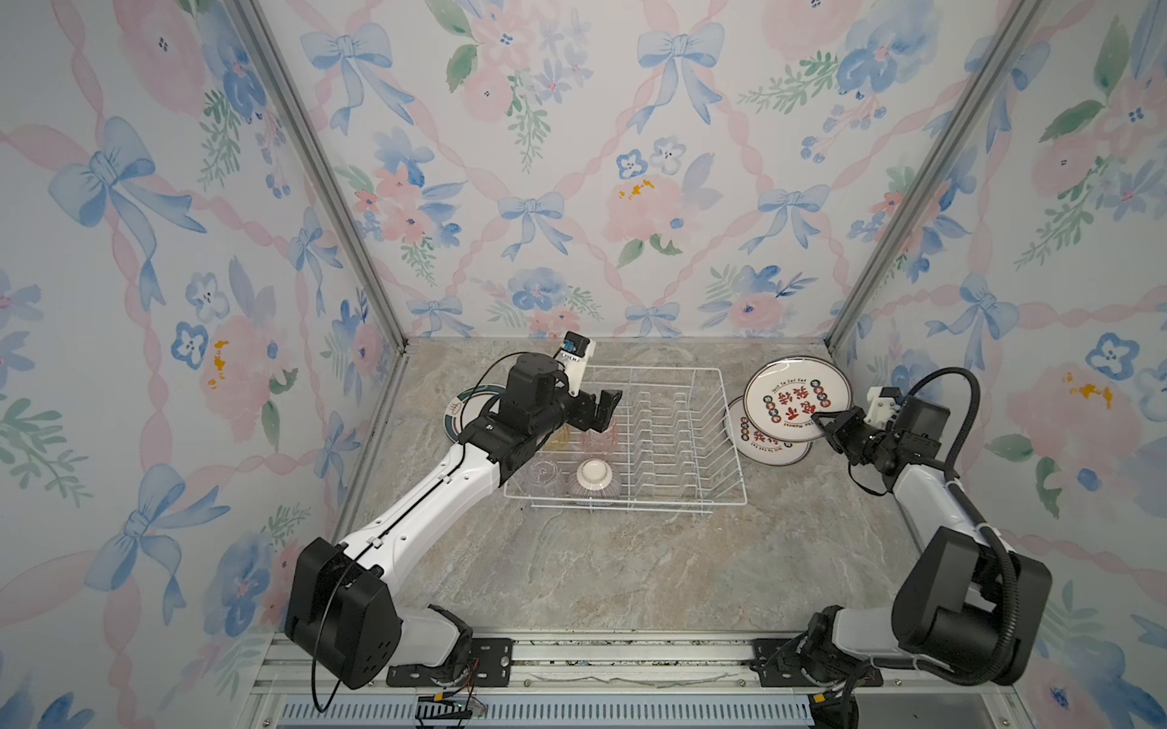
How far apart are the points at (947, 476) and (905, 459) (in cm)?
5.4
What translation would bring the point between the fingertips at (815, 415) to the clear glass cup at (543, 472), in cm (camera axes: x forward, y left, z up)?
-2.0, 52.8, -10.6
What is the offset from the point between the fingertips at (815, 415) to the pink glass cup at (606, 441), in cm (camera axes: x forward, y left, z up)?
5.8, 40.5, -5.7
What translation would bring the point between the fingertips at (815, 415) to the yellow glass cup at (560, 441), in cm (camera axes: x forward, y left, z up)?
9.7, 50.3, -6.1
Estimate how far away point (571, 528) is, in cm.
90.6
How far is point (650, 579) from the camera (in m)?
0.846
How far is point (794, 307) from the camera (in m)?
1.190
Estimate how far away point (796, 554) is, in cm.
87.7
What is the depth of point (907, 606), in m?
0.467
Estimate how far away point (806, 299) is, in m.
1.166
